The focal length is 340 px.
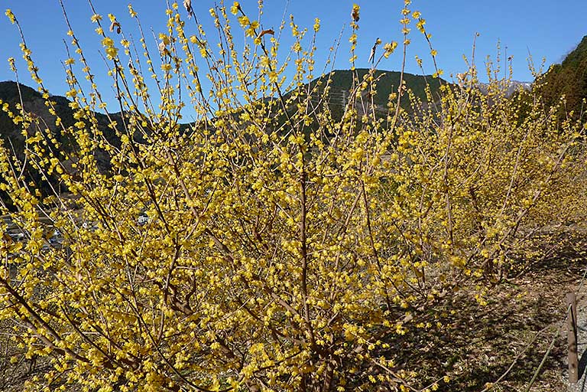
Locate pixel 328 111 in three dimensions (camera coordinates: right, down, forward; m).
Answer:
(0.42, -1.03, 4.20)

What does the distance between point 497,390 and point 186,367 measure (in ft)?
14.5

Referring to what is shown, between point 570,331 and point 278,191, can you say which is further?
point 570,331

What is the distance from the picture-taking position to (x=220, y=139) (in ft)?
12.1

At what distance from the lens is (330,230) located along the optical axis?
4.10m

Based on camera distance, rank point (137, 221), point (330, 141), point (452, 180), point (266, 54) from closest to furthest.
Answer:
point (266, 54) → point (330, 141) → point (137, 221) → point (452, 180)

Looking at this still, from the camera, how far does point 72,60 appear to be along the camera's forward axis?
287cm

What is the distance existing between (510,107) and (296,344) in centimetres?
880

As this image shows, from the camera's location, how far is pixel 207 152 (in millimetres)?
3508

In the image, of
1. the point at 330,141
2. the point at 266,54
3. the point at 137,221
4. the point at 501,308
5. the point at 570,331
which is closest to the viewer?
the point at 266,54

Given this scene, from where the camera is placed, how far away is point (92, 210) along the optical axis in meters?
3.44

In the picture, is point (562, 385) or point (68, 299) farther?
point (562, 385)

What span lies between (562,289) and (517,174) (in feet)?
10.3

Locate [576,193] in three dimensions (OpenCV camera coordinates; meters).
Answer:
(7.61, -0.07, 9.25)

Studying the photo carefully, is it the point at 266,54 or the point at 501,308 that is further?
the point at 501,308

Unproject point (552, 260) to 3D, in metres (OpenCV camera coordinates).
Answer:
(7.22, 1.80, 9.58)

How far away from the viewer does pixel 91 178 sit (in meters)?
4.27

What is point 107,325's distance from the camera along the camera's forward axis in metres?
2.67

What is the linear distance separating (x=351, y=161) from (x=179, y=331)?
2.14m

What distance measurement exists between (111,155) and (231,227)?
154cm

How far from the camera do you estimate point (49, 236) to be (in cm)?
244

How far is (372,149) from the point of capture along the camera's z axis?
3.34 m

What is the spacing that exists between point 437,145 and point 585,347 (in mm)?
4026
